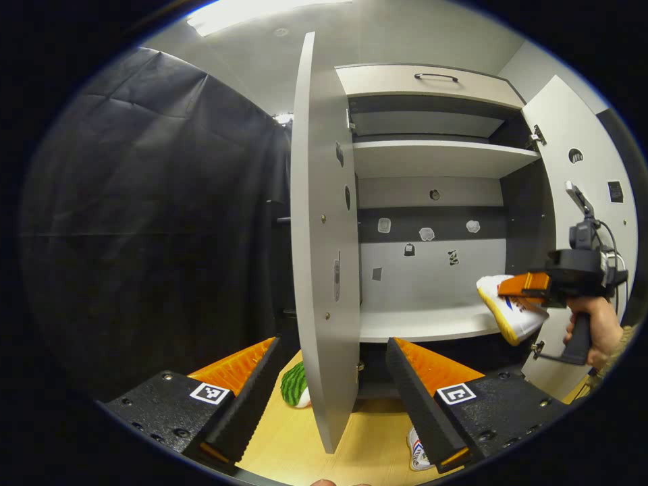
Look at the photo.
What distance separates the green striped toy near 293,388 from the camera in cm? Reply in plain English.
The picture puts the green striped toy near 293,388 at a depth of 52.7 centimetres.
How far does the camera sit from the spot at 292,190 in cm? Reply in plain English.
The spot at 292,190 appears at a camera distance of 15.0 centimetres.
farther from camera: the spot at 450,133 or the spot at 373,385? Reply in plain English.
When the spot at 450,133 and the spot at 373,385 are compared by camera distance, the farther is the spot at 450,133.
How far off is the spot at 202,178 from whoever took this picture in cm? Reply in plain English.
From where the picture was taken, the spot at 202,178 is about 53.9 centimetres away.
Measure how far the green striped toy near 293,388 and the spot at 450,133 are from each other. I need it in cm. Reply in plain English.
distance from the green striped toy near 293,388 to the spot at 450,133 is roughly 103.9 centimetres
which is deeper the spot at 439,263 or the spot at 243,385
Reply in plain English.
Between the spot at 439,263 and the spot at 243,385, the greater distance from the camera belongs to the spot at 439,263.
How far off is the spot at 191,204 from whoever took this picture in cm? Reply in plain English.
Relative to the camera, the spot at 191,204 sits at a depth of 50.6 centimetres.
How far apart are the spot at 292,190 and the spot at 202,178 in real space, point to point in cm? Reply in plain English.
The spot at 292,190 and the spot at 202,178 are 54.3 centimetres apart.
